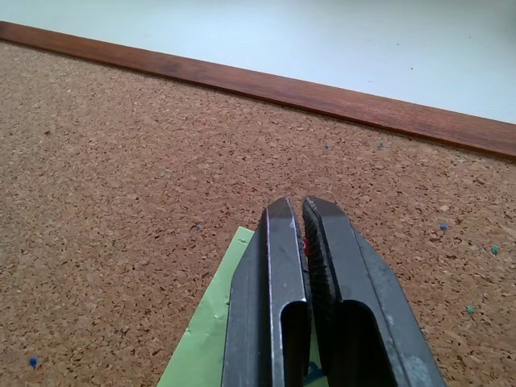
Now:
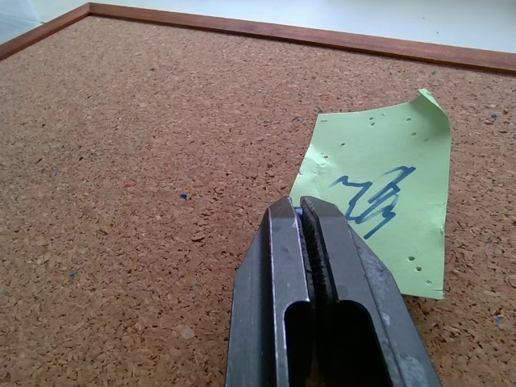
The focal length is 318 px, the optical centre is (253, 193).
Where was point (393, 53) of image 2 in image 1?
[334, 113]
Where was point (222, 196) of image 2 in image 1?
[77, 363]
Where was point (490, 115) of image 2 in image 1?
[438, 226]
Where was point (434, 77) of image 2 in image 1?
[379, 155]
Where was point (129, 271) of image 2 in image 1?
out of view
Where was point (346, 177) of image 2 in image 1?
hidden
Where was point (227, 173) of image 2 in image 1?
[92, 321]
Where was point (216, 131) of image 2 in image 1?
[95, 244]
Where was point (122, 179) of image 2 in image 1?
out of view
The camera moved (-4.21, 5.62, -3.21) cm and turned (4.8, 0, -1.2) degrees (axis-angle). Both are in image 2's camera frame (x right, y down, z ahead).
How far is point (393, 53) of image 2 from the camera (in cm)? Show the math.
In image 1: (334, 113)
Lens distortion: small
Without the rotation = (334, 113) rotated by (-4.8, 0, 1.2) degrees = (334, 142)
Disparity in y = 142 - 53 = 89 px
Pixels from centre = 142 - 193 = -51 px
Depth = (focal length · move down - pixels from centre · move ahead) / disparity = (318 · 5.62 - (-51) · (-3.21)) / 89 = (1787.16 - 163.71) / 89 = 1623.45 / 89 = 18.2 cm
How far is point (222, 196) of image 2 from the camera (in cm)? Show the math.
In image 1: (77, 363)
Lens distortion: small
Without the rotation = (77, 363) rotated by (-4.8, 0, 1.2) degrees = (64, 395)
Disparity in y = 395 - 196 = 199 px
Pixels from centre = 395 - 193 = 202 px
Depth = (focal length · move down - pixels from centre · move ahead) / disparity = (318 · 5.62 - 202 · (-3.21)) / 199 = (1787.16 - (-648.42)) / 199 = 2435.58 / 199 = 12.2 cm
